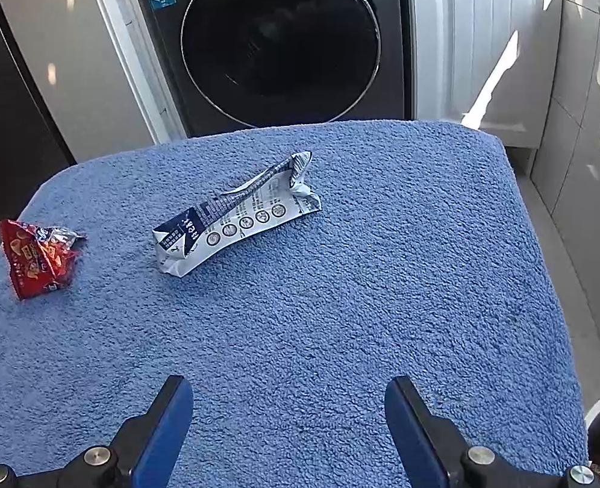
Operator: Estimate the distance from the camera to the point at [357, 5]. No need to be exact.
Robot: ~0.70 m
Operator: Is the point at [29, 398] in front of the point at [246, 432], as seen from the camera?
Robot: no
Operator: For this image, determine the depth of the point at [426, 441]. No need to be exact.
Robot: ~0.08 m
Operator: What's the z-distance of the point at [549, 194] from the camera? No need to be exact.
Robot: ~0.91 m
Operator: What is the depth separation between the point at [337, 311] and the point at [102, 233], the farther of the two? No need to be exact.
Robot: ~0.10 m
